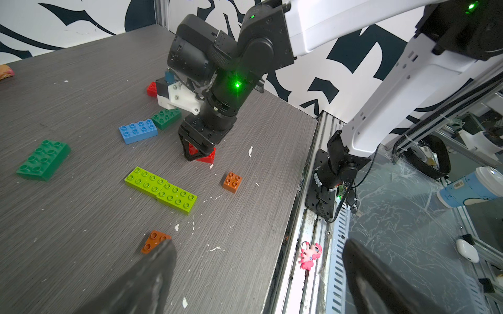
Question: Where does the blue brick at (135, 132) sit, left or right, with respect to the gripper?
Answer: Left for the blue brick at (135, 132).

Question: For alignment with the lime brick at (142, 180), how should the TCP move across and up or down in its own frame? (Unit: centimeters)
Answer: In the end effector's frame, pointing the fingers straight at the lime brick at (142, 180) calls for a shift of 21.0 cm to the left and 10.4 cm down.

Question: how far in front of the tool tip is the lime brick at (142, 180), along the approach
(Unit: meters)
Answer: Around 0.203 m to go.

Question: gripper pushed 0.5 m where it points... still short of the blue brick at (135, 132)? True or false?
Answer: false

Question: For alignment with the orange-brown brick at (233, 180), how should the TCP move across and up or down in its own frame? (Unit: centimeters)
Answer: It's 5.0 cm to the left and 14.1 cm down in the gripper's frame.

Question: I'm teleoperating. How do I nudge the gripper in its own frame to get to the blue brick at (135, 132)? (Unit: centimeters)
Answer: Measured from the fingertips in the gripper frame, the blue brick at (135, 132) lies 25.6 cm to the left, 4.7 cm down and 28.6 cm forward.

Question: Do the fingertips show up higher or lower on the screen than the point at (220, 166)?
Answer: The fingertips are lower in the photo.

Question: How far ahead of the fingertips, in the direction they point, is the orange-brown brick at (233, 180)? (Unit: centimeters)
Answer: Around 25.5 cm forward.

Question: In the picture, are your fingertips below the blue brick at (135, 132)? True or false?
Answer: True.

